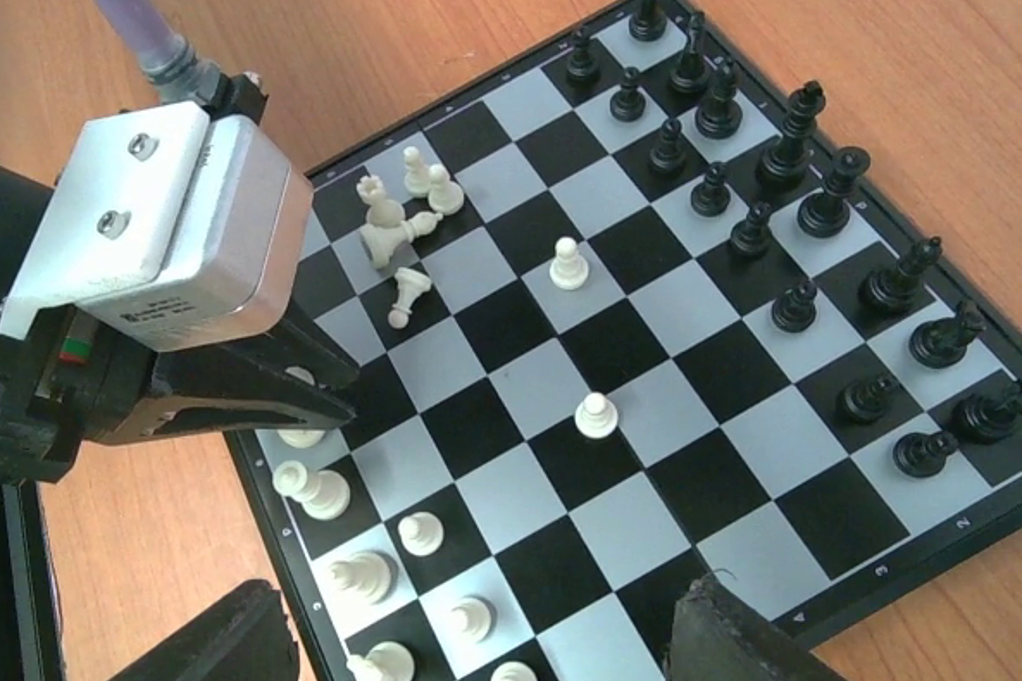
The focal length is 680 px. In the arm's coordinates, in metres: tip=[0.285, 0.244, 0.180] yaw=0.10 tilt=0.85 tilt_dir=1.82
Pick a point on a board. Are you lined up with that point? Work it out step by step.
Board: pixel (733, 474)
Going straight down, the gripper lands at: (548, 640)
Error right in the image ≈ 0.068 m
Error up in the image ≈ 0.056 m
Image right, in the arm's axes = (cos(yaw), sin(yaw)) = (cos(0.10), sin(0.10)) = (0.995, 0.100)
Image up, in the arm's axes = (-sin(yaw), cos(yaw)) = (-0.100, 0.995)
Move = error right × image right + error up × image up = 0.068 × (0.995, 0.100) + 0.056 × (-0.100, 0.995) = (0.062, 0.063) m
New position = tip + move = (0.285, 0.244) + (0.062, 0.063) = (0.347, 0.307) m
Length of the move = √(0.062² + 0.063²) = 0.088 m
Lined up (within 0.02 m)? 0.088 ≥ 0.02, so no
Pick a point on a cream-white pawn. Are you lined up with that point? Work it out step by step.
Cream-white pawn: pixel (445, 193)
Going straight down, the gripper lands at: (548, 640)
Error right in the image ≈ -0.039 m
Error up in the image ≈ 0.181 m
Image right, in the arm's axes = (cos(yaw), sin(yaw)) = (cos(0.10), sin(0.10)) = (0.995, 0.100)
Image up, in the arm's axes = (-sin(yaw), cos(yaw)) = (-0.100, 0.995)
Move = error right × image right + error up × image up = -0.039 × (0.995, 0.100) + 0.181 × (-0.100, 0.995) = (-0.057, 0.176) m
New position = tip + move = (0.285, 0.244) + (-0.057, 0.176) = (0.228, 0.420) m
Length of the move = √((-0.057)² + 0.176²) = 0.185 m
Lined up (within 0.02 m)? 0.185 ≥ 0.02, so no
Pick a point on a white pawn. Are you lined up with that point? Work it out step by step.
White pawn: pixel (567, 271)
Going straight down, the gripper lands at: (548, 640)
Error right in the image ≈ 0.012 m
Error up in the image ≈ 0.138 m
Image right, in the arm's axes = (cos(yaw), sin(yaw)) = (cos(0.10), sin(0.10)) = (0.995, 0.100)
Image up, in the arm's axes = (-sin(yaw), cos(yaw)) = (-0.100, 0.995)
Move = error right × image right + error up × image up = 0.012 × (0.995, 0.100) + 0.138 × (-0.100, 0.995) = (-0.002, 0.139) m
New position = tip + move = (0.285, 0.244) + (-0.002, 0.139) = (0.283, 0.383) m
Length of the move = √((-0.002)² + 0.139²) = 0.139 m
Lined up (within 0.02 m)? 0.139 ≥ 0.02, so no
